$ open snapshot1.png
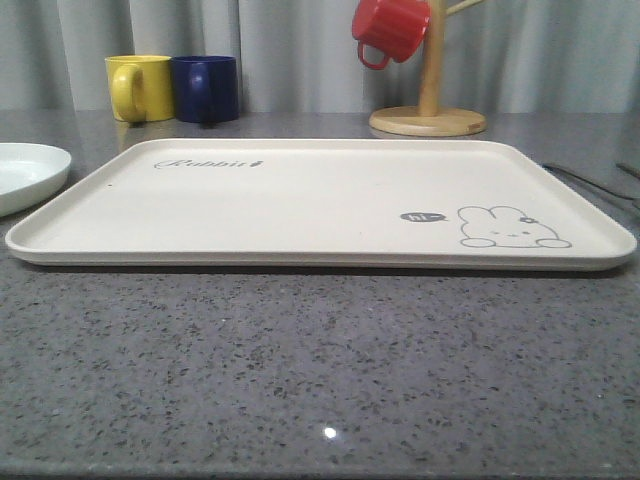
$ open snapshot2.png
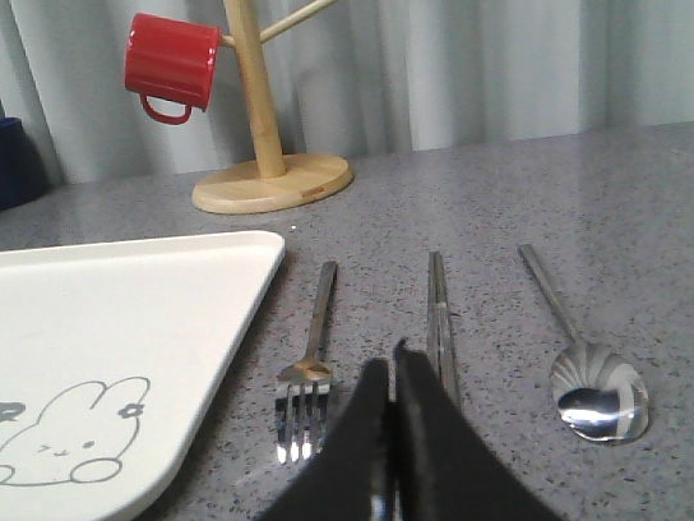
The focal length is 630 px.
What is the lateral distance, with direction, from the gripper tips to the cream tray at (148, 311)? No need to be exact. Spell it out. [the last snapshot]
six inches left
